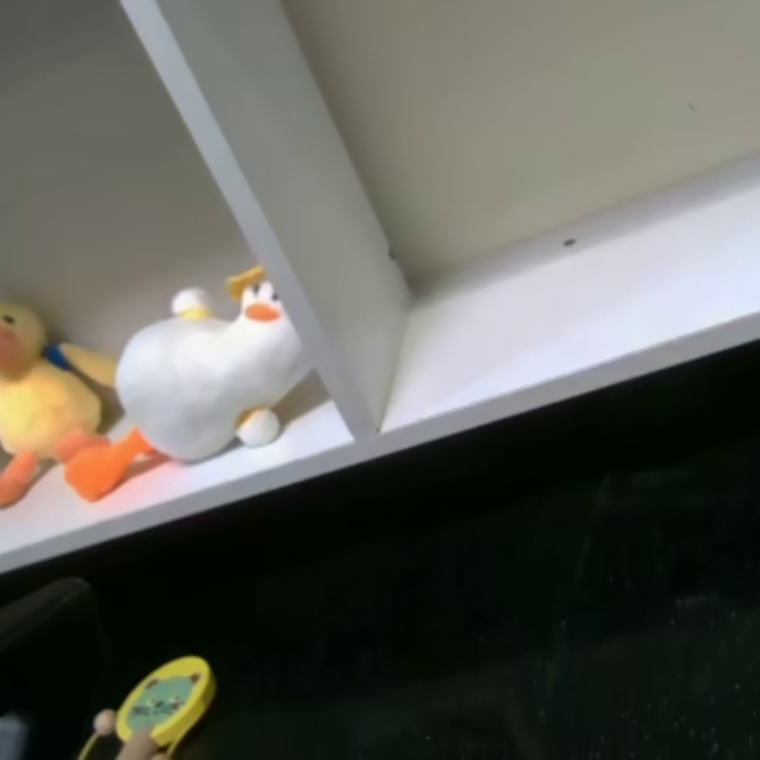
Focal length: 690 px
How far must the arm move sideways so the gripper is aligned with the yellow plush duck at x=39, y=400 in inches?
left 10.2
Robot self-check: advance 6 inches in gripper direction; still short of the yellow plush duck at x=39, y=400?
Yes
